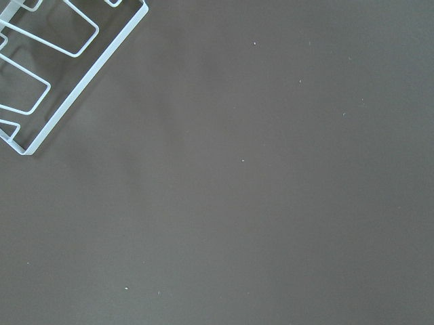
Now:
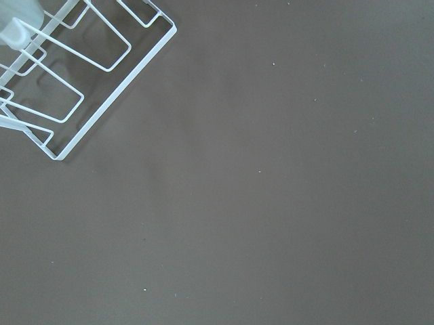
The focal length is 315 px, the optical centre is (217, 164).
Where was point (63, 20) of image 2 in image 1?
[24, 3]
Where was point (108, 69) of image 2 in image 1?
[75, 54]
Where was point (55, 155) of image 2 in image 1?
[24, 149]
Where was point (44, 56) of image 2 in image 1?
[5, 43]
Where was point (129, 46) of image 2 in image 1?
[96, 28]
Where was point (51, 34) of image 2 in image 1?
[11, 20]
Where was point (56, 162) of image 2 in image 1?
[25, 157]
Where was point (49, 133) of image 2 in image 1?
[16, 126]
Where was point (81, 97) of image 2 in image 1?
[47, 86]
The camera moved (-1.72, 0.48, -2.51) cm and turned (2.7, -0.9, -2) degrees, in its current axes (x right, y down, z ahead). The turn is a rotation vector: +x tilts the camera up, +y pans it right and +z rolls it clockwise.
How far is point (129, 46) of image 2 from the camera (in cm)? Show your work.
Match in image 1: (96, 28)
Lens distortion: small
Corrected for the turn = (96, 28) rotated by (-2.7, 0.9, 2) degrees = (108, 42)
Parallax in x = 108 - 129 = -21 px
Pixels from centre = 108 - 217 = -109 px
Depth = (focal length * move right - pixels from centre * move ahead) / parallax = (315 * (-1.72) - (-109) * (-2.51)) / (-21) = (-541.8 - 273.59) / (-21) = -815.39 / (-21) = 38.8 cm
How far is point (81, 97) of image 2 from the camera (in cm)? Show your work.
Match in image 1: (47, 86)
Lens distortion: small
Corrected for the turn = (47, 86) rotated by (-2.7, 0.9, 2) degrees = (58, 96)
Parallax in x = 58 - 81 = -23 px
Pixels from centre = 58 - 217 = -159 px
Depth = (focal length * move right - pixels from centre * move ahead) / parallax = (315 * (-1.72) - (-159) * (-2.51)) / (-23) = (-541.8 - 399.09) / (-23) = -940.89 / (-23) = 40.9 cm
